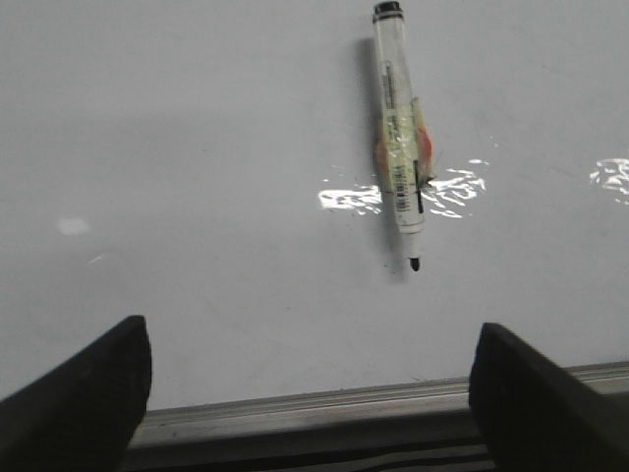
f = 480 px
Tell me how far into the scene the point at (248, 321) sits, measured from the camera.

27.5 centimetres

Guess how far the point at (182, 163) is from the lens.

26.5 centimetres

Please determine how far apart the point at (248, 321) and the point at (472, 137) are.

16.2 centimetres

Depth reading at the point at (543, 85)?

26.7 centimetres

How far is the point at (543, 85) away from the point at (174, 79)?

20.1 centimetres

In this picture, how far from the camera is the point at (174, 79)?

26.2 centimetres

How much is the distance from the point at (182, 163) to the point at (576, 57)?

22.3 centimetres

